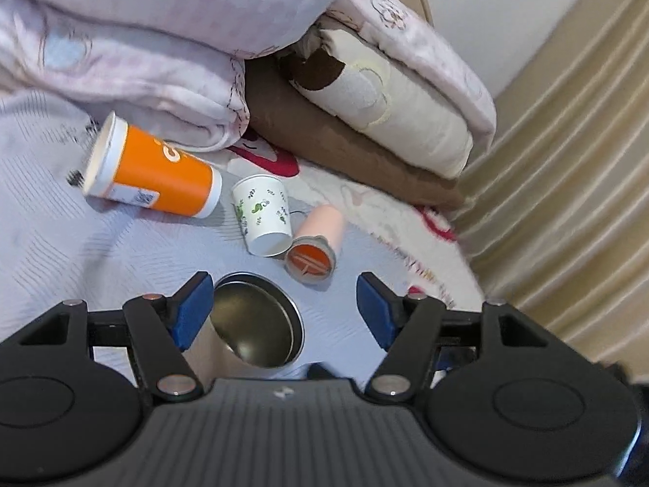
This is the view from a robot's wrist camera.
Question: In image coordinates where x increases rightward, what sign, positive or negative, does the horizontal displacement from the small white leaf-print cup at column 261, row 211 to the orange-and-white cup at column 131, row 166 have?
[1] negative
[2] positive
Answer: 1

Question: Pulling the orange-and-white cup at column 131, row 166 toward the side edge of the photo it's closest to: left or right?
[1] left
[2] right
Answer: 1

